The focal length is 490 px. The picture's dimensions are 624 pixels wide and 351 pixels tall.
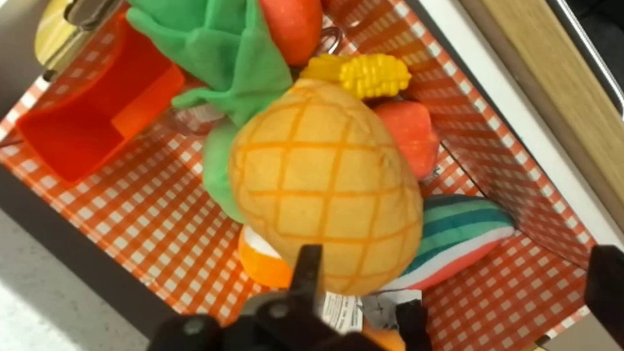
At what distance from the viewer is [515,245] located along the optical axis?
11.65 inches

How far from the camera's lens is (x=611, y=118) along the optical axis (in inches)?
7.20

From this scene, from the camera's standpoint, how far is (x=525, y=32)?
0.579 ft

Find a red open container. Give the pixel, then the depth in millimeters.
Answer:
(105, 120), 260 millimeters

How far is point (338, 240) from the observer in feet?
0.640

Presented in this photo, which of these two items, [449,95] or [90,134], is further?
[90,134]

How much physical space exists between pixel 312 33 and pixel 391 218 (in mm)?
114

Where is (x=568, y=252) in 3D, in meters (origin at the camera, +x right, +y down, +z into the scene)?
(0.138, 0.041, 0.250)

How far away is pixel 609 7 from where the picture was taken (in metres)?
0.884

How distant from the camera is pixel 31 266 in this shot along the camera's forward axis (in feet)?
0.640

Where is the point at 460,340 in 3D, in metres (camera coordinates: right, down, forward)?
(0.088, 0.098, 0.279)

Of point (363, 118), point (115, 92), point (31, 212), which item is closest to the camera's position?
point (363, 118)

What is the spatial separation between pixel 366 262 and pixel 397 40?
0.103m

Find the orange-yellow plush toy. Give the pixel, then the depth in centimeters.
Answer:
(329, 179), 19.0 centimeters

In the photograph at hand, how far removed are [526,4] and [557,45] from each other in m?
0.020

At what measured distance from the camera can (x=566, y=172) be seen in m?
0.221

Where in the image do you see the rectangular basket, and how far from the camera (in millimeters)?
[149, 214], 271 millimeters

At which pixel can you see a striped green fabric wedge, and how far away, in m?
[461, 234], 0.275 m

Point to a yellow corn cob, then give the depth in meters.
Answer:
[371, 77], 0.234 meters

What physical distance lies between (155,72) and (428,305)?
213mm

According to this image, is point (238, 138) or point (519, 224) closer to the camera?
point (238, 138)

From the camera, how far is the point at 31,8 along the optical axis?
228mm
